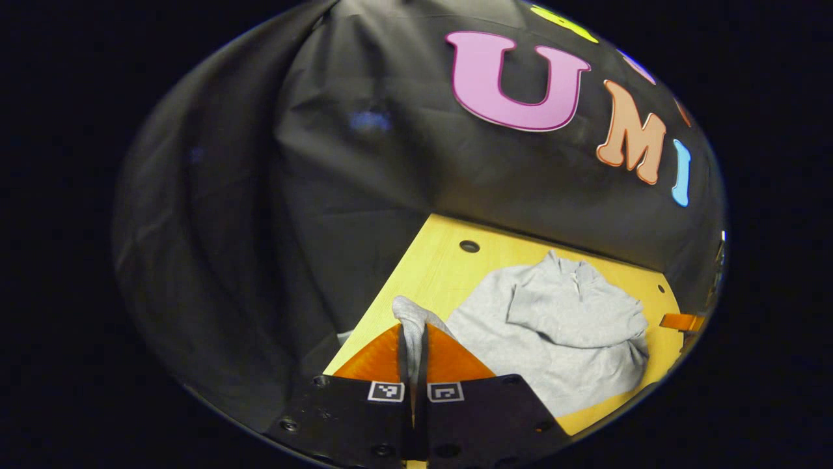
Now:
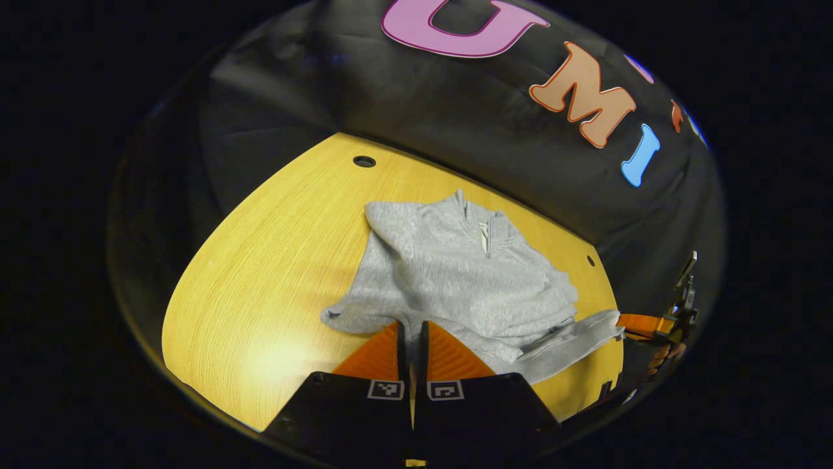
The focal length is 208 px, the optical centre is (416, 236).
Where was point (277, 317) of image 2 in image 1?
hidden
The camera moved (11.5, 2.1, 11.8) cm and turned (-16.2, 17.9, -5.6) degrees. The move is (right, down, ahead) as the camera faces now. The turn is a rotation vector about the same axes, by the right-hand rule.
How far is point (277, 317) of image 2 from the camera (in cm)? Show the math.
In image 1: hidden, so can't triangulate
Depth by eye ≈ 18.1 cm
